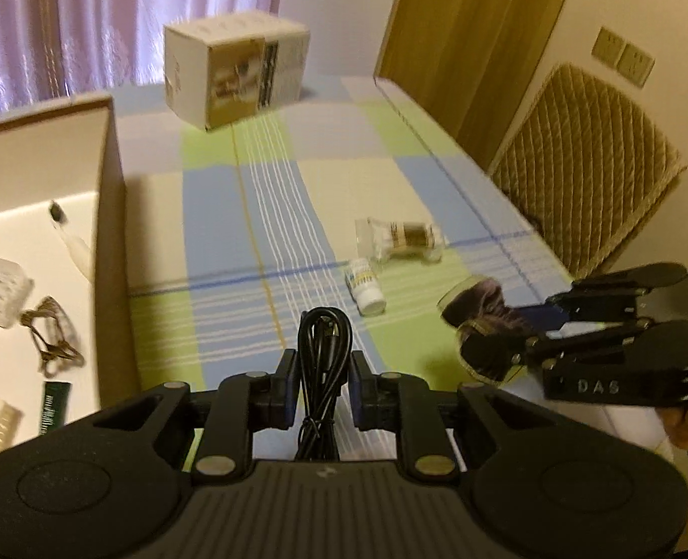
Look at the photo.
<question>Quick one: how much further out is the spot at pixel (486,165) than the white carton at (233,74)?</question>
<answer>It's 64.8 cm deeper.</answer>
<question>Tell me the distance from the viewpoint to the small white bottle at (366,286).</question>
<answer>Roughly 33.5 cm from the viewpoint.</answer>
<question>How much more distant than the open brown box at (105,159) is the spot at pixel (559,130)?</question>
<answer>55.1 cm farther.</answer>
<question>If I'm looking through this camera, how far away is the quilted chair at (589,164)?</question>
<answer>It's 73.4 cm away.</answer>
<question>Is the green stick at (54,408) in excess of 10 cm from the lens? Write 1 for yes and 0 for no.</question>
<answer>1</answer>
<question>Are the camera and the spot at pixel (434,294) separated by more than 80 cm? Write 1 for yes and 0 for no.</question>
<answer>0</answer>
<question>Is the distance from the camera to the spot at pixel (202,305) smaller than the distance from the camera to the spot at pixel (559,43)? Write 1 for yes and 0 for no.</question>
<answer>1</answer>
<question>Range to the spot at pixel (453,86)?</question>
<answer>It's about 80.5 cm away.</answer>
